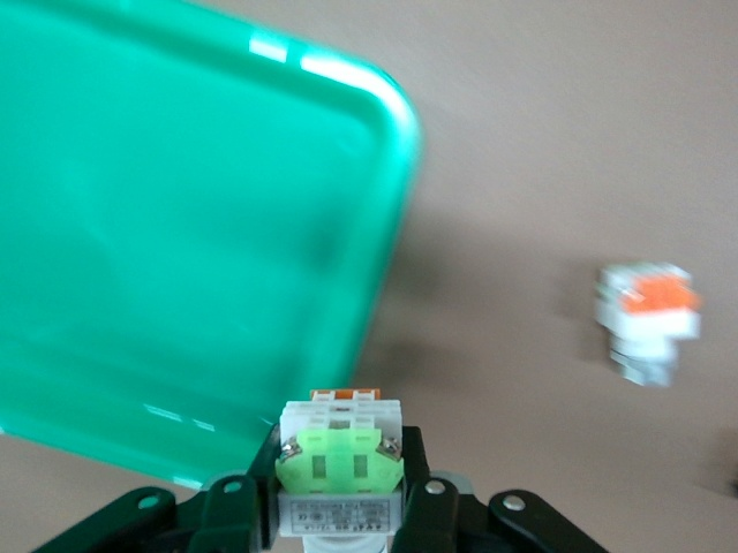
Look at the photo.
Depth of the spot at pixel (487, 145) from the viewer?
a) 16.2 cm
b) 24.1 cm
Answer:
b
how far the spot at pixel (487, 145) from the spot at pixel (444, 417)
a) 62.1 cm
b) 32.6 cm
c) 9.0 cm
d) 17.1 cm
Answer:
d
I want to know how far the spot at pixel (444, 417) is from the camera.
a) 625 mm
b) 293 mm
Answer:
b
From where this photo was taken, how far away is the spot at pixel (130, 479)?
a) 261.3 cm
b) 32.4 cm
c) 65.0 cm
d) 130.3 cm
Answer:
b
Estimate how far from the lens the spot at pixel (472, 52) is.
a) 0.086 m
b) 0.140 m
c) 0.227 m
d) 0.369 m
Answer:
c
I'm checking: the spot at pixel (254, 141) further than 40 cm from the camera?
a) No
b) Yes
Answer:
a
